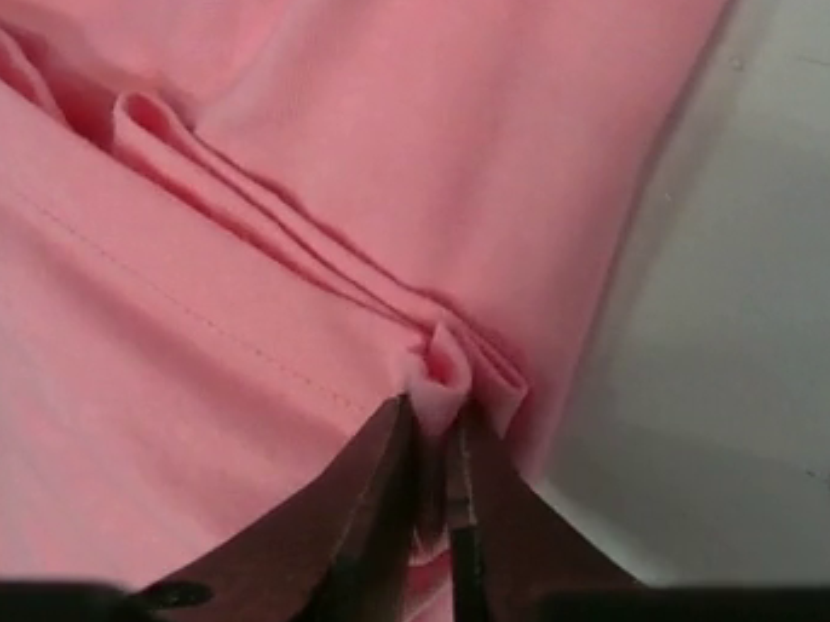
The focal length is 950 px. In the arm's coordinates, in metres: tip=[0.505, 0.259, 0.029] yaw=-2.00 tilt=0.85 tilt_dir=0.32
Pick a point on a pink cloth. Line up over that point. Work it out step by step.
Pink cloth: pixel (269, 44)
Going straight down, the gripper lands at: (432, 420)
Offset right in the image ~ -0.028 m
Offset up in the image ~ 0.056 m
Image right, in the arm's axes = (cos(yaw), sin(yaw)) = (cos(-2.00), sin(-2.00)) = (-0.416, -0.909)
Image up, in the arm's axes = (-sin(yaw), cos(yaw)) = (0.909, -0.416)
Move = offset right * image right + offset up * image up = -0.028 * (-0.416, -0.909) + 0.056 * (0.909, -0.416) = (0.063, 0.002) m
Goal = tip + move = (0.505, 0.259) + (0.063, 0.002) = (0.568, 0.261) m
Length of the move = sqrt(0.063**2 + 0.002**2) = 0.063 m
Lined up to begin with (within 0.02 m)? 0.063 >= 0.02, so no
